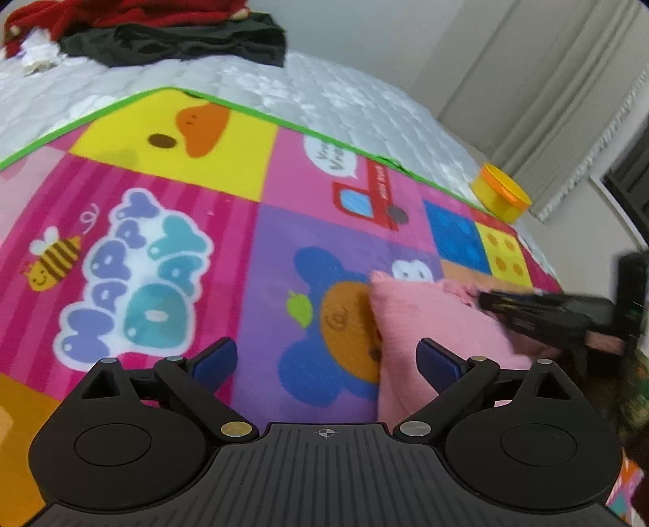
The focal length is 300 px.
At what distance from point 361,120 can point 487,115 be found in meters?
1.102

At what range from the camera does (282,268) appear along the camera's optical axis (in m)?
0.222

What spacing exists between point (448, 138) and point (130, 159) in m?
0.760

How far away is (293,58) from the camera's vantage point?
67.4 centimetres

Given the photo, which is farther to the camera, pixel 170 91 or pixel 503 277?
pixel 503 277

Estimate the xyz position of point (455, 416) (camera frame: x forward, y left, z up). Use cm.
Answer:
(6.3, -3.2, -3.6)

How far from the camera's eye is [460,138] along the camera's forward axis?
1267 millimetres

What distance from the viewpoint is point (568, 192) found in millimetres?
1036

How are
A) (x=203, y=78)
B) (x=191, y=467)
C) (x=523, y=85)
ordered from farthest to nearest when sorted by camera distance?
(x=523, y=85) > (x=203, y=78) > (x=191, y=467)

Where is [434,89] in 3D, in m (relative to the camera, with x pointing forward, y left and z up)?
(1.025, -0.446, 0.728)

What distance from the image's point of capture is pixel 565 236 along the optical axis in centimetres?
108.0

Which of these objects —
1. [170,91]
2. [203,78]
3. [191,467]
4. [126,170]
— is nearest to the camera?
[191,467]

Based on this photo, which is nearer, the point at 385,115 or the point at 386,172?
the point at 386,172

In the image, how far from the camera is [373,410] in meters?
0.178

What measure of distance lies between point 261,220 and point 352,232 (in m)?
0.087

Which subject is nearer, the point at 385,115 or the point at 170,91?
the point at 170,91

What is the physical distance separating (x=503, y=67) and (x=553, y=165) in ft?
1.664

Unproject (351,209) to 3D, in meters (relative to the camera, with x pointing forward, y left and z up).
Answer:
(0.300, -0.027, 0.059)

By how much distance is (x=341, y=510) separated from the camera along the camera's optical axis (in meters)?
0.039

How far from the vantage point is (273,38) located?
1.874 feet

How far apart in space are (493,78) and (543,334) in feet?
4.540

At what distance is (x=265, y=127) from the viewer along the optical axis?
0.320 metres

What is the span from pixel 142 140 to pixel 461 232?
1.258 ft
